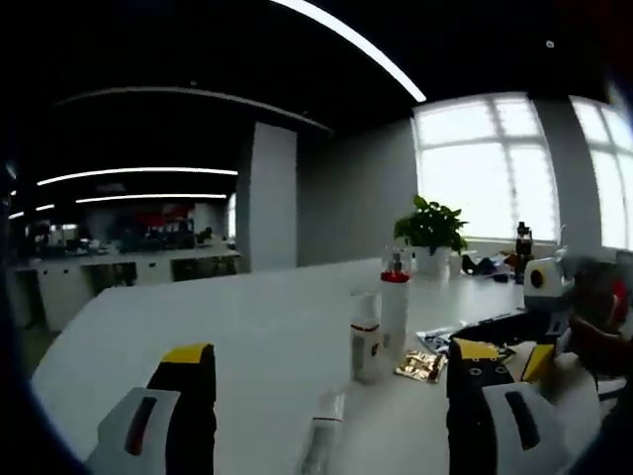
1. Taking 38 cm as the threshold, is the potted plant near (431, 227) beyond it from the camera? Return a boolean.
true
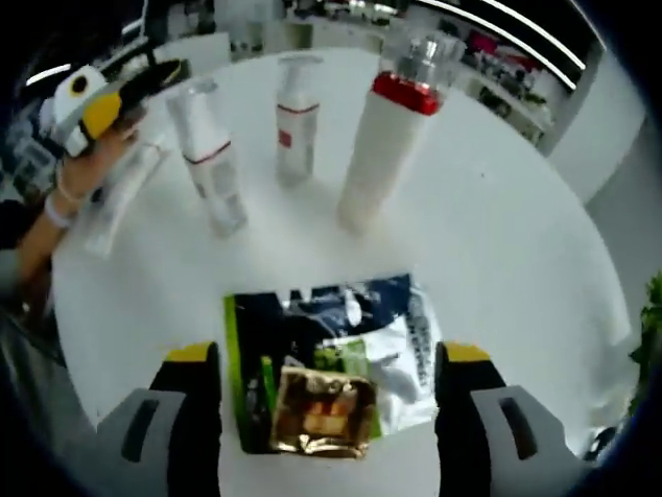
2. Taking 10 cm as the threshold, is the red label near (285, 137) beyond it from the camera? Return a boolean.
true
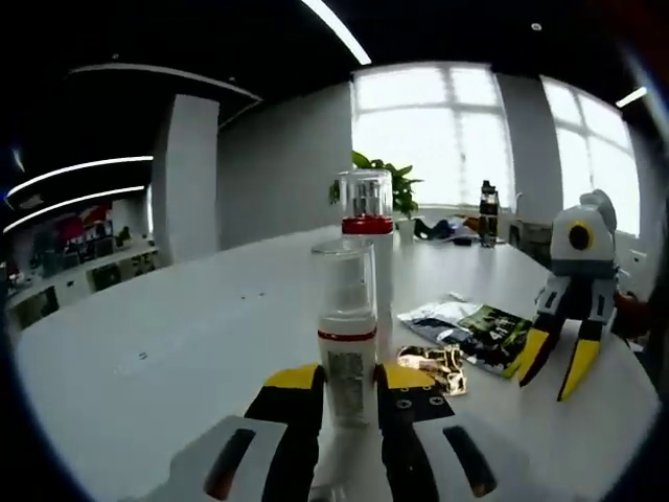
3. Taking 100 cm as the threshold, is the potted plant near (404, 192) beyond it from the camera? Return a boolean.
false
